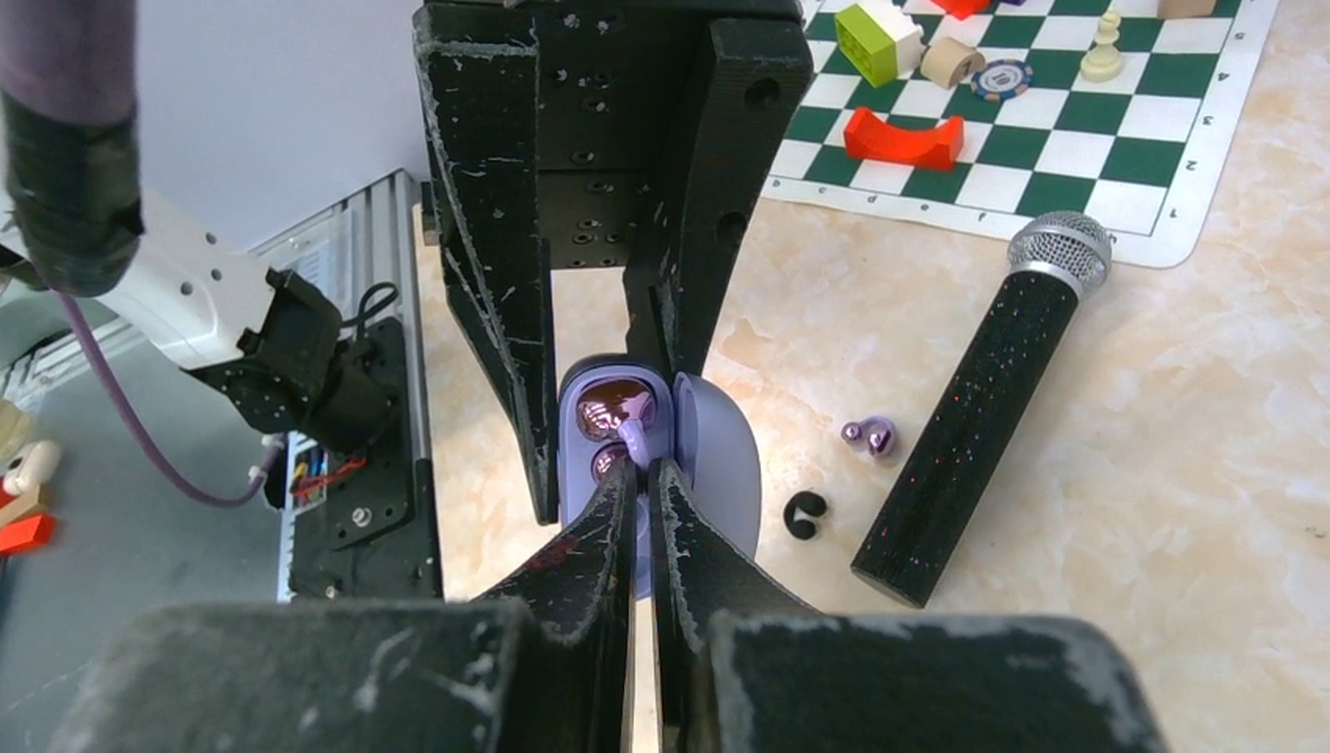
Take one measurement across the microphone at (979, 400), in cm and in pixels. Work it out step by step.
True size ≈ 3.8 cm
Edges: (949, 384), (1019, 422)
Size in pixels = √((1019 − 949)² + (422 − 384)²) = 80 px
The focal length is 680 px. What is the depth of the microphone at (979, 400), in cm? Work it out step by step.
Depth = focal length × true size / size in pixels = 680 × 3.8 / 80 = 32.3 cm
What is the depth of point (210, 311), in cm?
37.8
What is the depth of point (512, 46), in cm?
12.0
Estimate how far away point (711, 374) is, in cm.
45.0
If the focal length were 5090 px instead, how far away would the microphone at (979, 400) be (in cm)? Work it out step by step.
Depth = focal length × true size / size in pixels = 5090 × 3.8 / 80 = 241.8 cm
